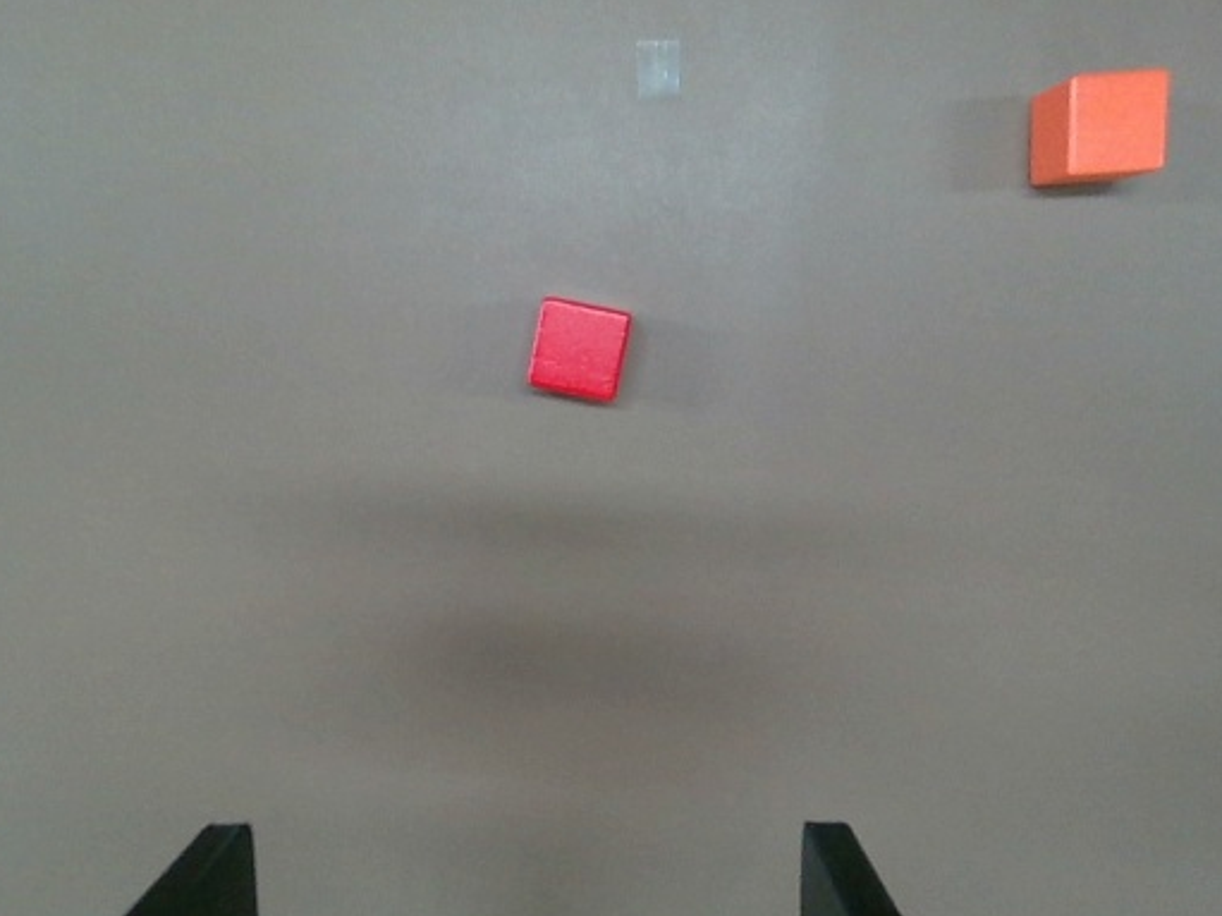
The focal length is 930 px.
Query: Hey, how wide's the red block seen at (x=584, y=338) (centimeters)?
Result: 5
Query: From this vantage point, how far off is the red block seen at (x=584, y=338) (centimeters)?
Result: 51
